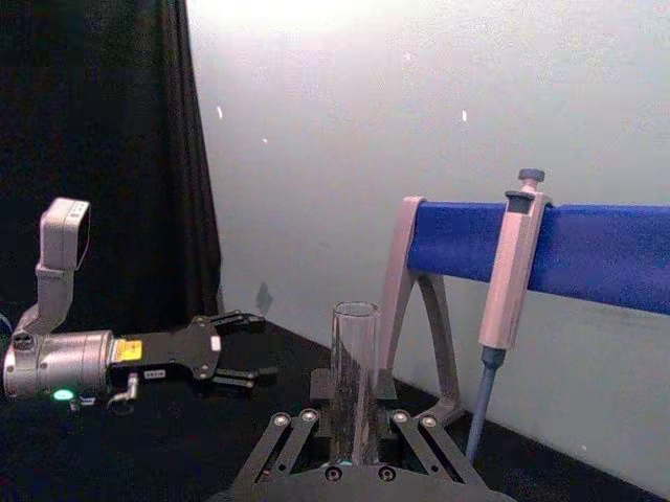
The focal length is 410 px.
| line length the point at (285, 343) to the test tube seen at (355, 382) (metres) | 0.636 |
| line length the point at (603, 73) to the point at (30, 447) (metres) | 0.707 |
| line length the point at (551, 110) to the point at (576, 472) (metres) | 0.359 |
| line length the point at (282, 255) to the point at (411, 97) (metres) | 0.407 |
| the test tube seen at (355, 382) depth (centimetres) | 14.0 |
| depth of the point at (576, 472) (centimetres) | 40.3 |
